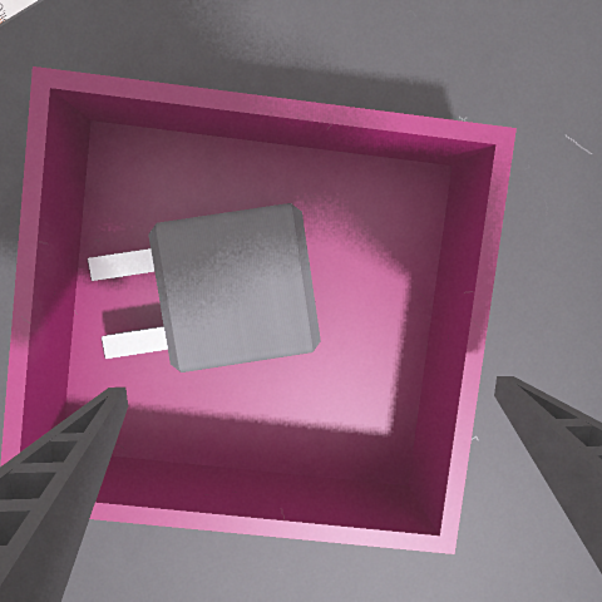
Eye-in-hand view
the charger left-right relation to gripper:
left
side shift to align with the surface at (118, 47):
5.3 cm left
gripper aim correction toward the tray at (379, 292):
2.4 cm right, 0.6 cm up
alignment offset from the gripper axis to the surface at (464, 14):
4.9 cm right, 8.4 cm up
